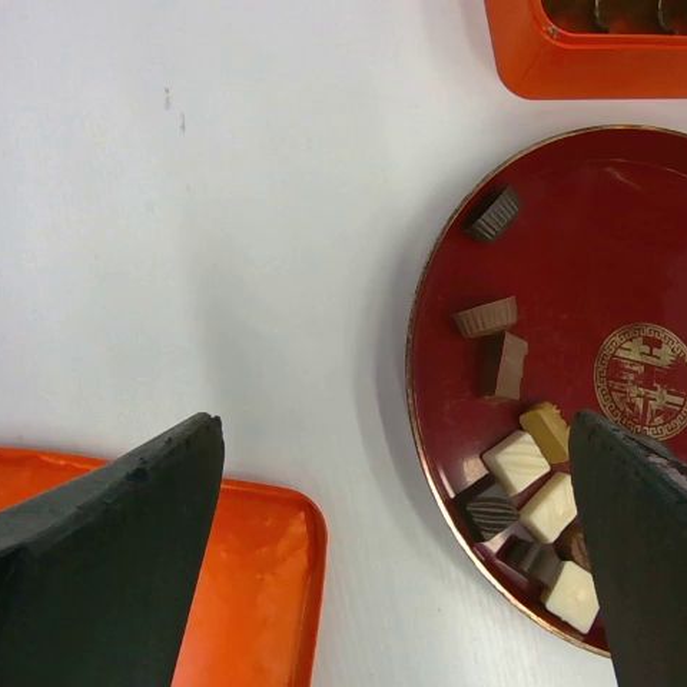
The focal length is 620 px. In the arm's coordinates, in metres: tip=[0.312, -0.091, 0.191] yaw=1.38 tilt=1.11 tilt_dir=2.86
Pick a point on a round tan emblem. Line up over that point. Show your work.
Round tan emblem: pixel (647, 375)
Spot straight below the gripper: (335, 455)
Gap right in the image ≈ 0.182 m
Gap up in the image ≈ 0.045 m
Image right, in the arm's axes = (cos(yaw), sin(yaw)) = (cos(1.38), sin(1.38)) = (0.190, 0.982)
Image up, in the arm's axes = (-sin(yaw), cos(yaw)) = (-0.982, 0.190)
Move = gap right * image right + gap up * image up = 0.182 * (0.190, 0.982) + 0.045 * (-0.982, 0.190) = (-0.010, 0.187) m
Goal = tip + move = (0.312, -0.091) + (-0.010, 0.187) = (0.302, 0.096) m
Length of the move = sqrt((-0.010)^2 + 0.187^2) = 0.187 m
Lined up to begin with (within 0.02 m)? 0.187 >= 0.02, so no
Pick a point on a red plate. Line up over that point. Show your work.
Red plate: pixel (659, 254)
Spot straight below the gripper: (335, 455)
Gap right in the image ≈ 0.198 m
Gap up in the image ≈ 0.122 m
Image right, in the arm's axes = (cos(yaw), sin(yaw)) = (cos(1.38), sin(1.38)) = (0.190, 0.982)
Image up, in the arm's axes = (-sin(yaw), cos(yaw)) = (-0.982, 0.190)
Move = gap right * image right + gap up * image up = 0.198 * (0.190, 0.982) + 0.122 * (-0.982, 0.190) = (-0.082, 0.218) m
Goal = tip + move = (0.312, -0.091) + (-0.082, 0.218) = (0.230, 0.127) m
Length of the move = sqrt((-0.082)^2 + 0.218^2) = 0.233 m
Lined up to begin with (within 0.02 m)? 0.233 >= 0.02, so no
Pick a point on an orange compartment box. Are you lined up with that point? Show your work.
Orange compartment box: pixel (558, 65)
Spot straight below the gripper: (335, 455)
Gap right in the image ≈ 0.121 m
Gap up in the image ≈ 0.218 m
Image right, in the arm's axes = (cos(yaw), sin(yaw)) = (cos(1.38), sin(1.38)) = (0.190, 0.982)
Image up, in the arm's axes = (-sin(yaw), cos(yaw)) = (-0.982, 0.190)
Move = gap right * image right + gap up * image up = 0.121 * (0.190, 0.982) + 0.218 * (-0.982, 0.190) = (-0.191, 0.160) m
Goal = tip + move = (0.312, -0.091) + (-0.191, 0.160) = (0.121, 0.069) m
Length of the move = sqrt((-0.191)^2 + 0.160^2) = 0.249 m
Lined up (within 0.02 m)? 0.249 >= 0.02, so no
